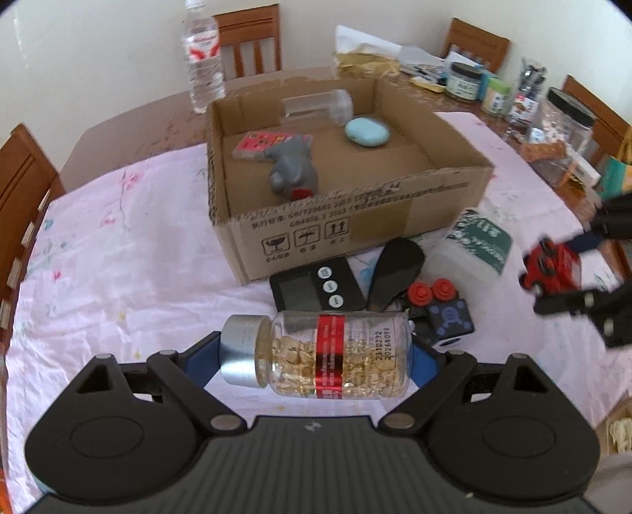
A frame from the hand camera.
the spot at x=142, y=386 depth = 8 cm
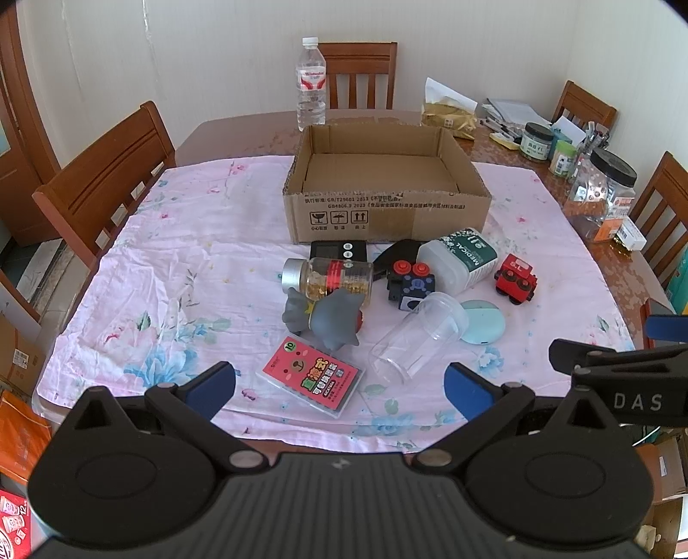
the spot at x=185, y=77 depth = 113 cm
